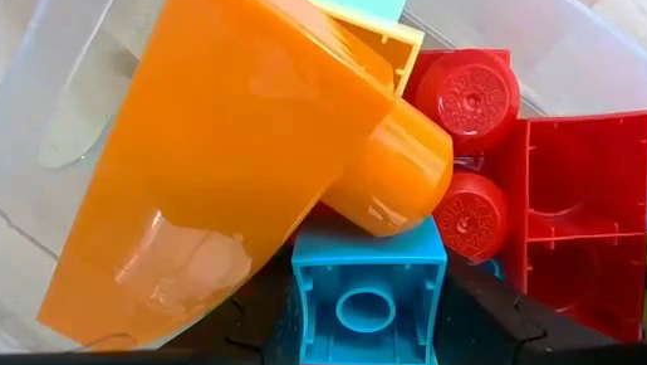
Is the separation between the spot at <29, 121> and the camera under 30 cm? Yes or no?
yes
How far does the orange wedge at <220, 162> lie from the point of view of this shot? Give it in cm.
7 cm
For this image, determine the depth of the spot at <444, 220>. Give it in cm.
11 cm
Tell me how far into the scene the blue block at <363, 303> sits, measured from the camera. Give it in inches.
4 in
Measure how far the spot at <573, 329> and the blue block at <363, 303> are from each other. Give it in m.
0.04 m
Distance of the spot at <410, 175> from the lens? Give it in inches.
3 in
